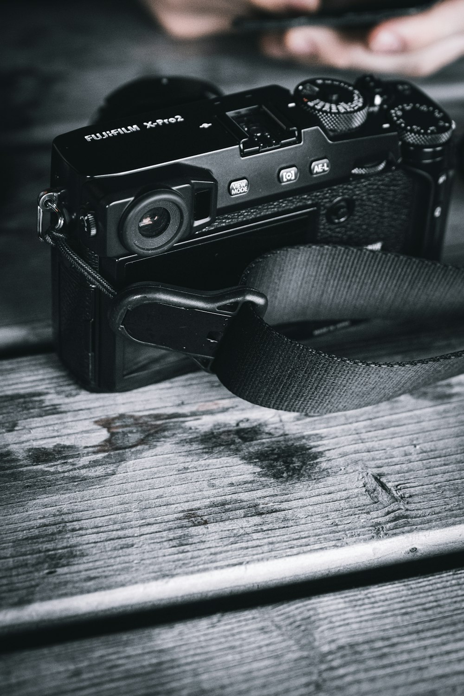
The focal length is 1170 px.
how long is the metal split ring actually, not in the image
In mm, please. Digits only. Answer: 15
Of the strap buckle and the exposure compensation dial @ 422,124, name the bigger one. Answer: strap buckle
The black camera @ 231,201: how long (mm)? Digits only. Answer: 130
